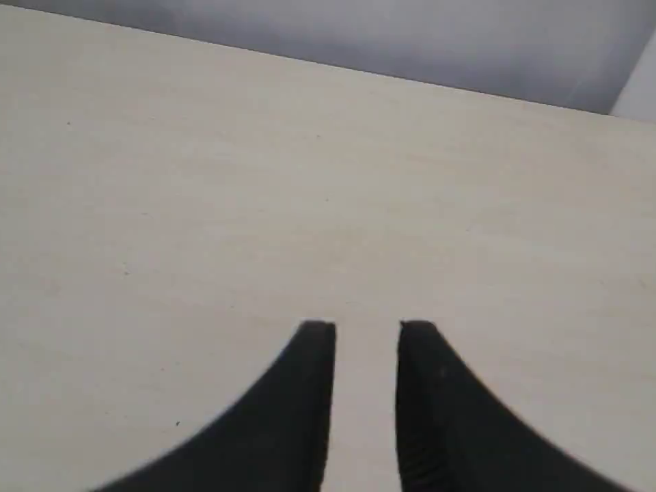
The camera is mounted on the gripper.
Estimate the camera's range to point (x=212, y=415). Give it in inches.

11.7 in

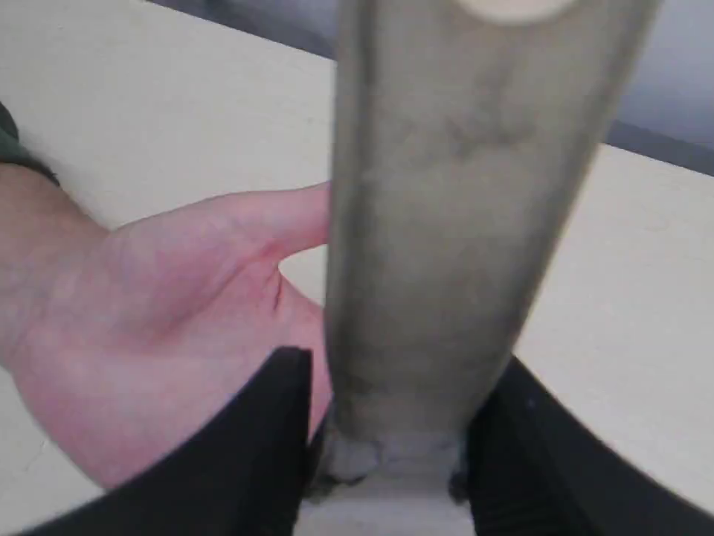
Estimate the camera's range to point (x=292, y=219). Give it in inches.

7.8 in

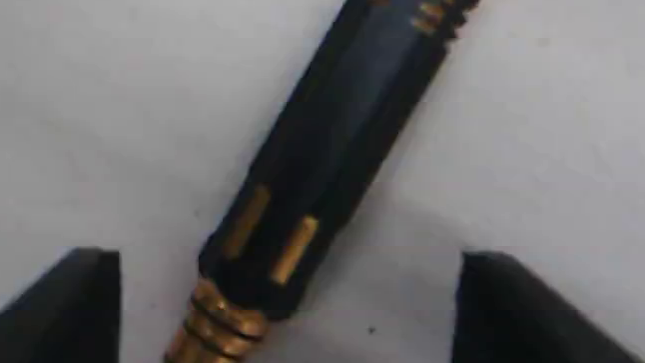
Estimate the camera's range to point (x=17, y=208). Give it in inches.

6.3 in

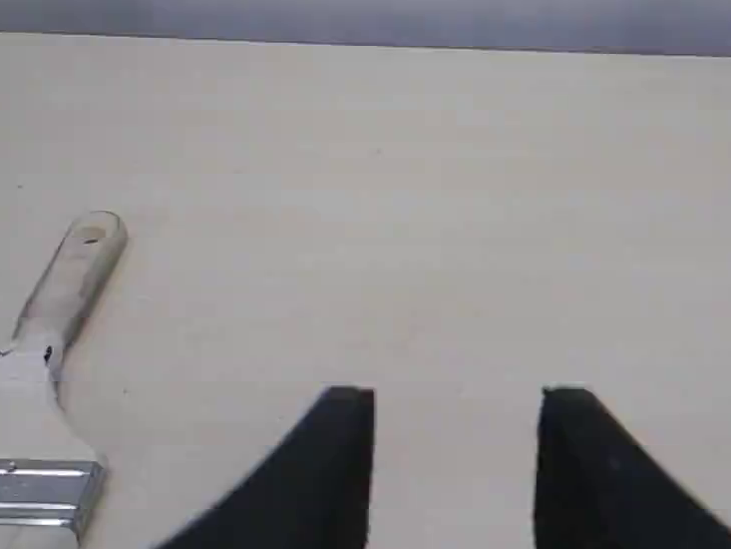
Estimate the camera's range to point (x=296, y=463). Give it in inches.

3.7 in

